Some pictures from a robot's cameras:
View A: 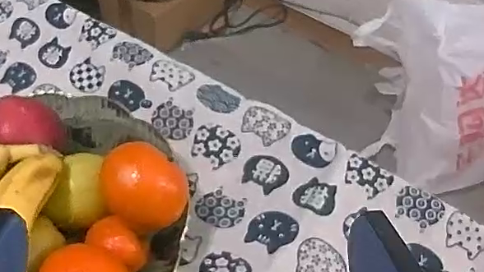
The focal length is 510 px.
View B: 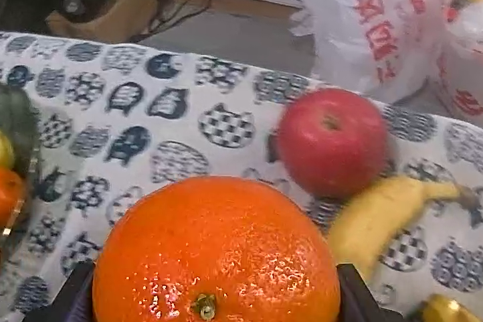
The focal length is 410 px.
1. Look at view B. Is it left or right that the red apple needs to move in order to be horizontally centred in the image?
left
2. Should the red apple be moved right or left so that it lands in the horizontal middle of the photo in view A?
right
